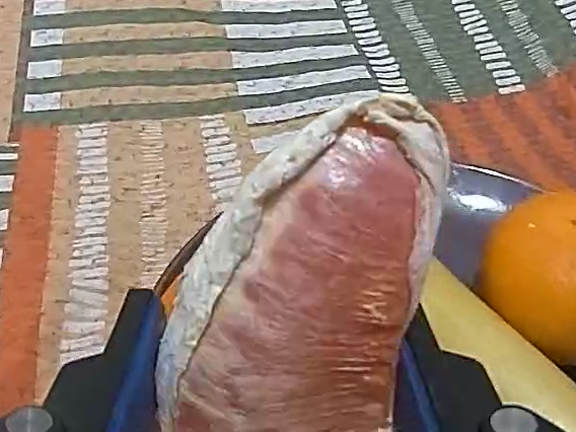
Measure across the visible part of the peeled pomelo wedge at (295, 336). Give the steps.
Real span ~ 3.8 cm
Opposite edges: (167, 326), (397, 345)
Span in the image = sqrt((397 - 167)**2 + (345 - 326)**2) = 231 px
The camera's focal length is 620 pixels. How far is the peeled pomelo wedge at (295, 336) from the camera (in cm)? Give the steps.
Distance = focal length * real span / span in the image = 620 * 3.8 / 231 = 10.2 cm
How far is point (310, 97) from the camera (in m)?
0.335
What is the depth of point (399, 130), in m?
0.093
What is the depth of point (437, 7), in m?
0.394
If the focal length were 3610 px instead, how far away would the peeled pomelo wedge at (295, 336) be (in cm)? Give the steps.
Distance = focal length * real span / span in the image = 3610 * 3.8 / 231 = 59.4 cm
